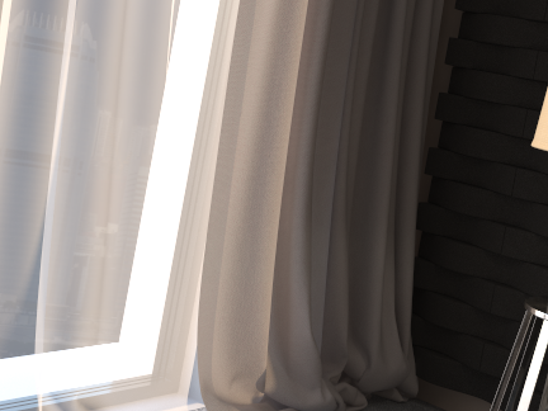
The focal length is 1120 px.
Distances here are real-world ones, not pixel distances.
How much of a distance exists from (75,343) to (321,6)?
3.90ft

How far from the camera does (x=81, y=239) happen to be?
304 centimetres

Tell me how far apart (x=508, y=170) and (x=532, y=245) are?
0.87 feet

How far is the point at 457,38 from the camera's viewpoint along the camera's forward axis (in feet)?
12.7

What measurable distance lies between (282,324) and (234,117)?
690 mm

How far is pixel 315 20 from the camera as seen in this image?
341 centimetres

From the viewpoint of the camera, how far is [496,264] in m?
3.75

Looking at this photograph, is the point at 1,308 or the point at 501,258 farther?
the point at 501,258

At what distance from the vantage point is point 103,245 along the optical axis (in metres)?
3.08

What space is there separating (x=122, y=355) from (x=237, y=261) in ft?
1.42

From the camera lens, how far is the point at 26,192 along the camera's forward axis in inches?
112

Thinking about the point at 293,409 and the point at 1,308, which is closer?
the point at 1,308

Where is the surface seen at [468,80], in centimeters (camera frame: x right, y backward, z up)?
(67, -384, 43)

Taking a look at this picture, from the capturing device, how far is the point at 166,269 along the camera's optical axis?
335cm

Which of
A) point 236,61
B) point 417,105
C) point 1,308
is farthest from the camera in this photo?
point 417,105

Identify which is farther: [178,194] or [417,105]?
[417,105]

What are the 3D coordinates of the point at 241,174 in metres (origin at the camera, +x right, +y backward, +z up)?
(-0.09, -3.42, 0.09)

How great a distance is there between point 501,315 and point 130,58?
1.50 m

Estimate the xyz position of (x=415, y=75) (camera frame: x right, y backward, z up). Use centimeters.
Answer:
(49, -388, 45)

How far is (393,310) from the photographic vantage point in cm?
383

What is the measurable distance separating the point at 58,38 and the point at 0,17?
178mm

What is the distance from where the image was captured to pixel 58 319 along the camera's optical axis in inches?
122

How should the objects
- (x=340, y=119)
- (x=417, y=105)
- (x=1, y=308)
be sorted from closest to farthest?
(x=1, y=308) → (x=340, y=119) → (x=417, y=105)
